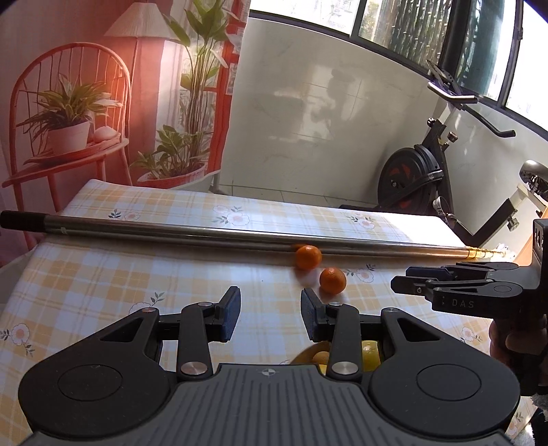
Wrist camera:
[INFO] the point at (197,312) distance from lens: 95 mm.
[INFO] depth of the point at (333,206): 1596 mm.
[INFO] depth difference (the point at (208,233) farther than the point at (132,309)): 98 mm.
